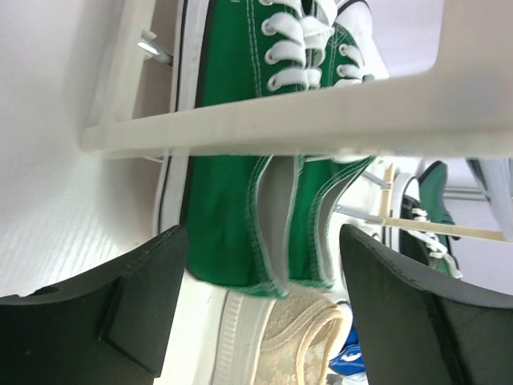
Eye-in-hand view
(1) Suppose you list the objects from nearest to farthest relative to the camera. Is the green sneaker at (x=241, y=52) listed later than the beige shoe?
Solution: no
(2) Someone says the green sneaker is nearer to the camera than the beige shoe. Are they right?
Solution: yes
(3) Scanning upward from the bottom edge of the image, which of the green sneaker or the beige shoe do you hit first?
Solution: the beige shoe
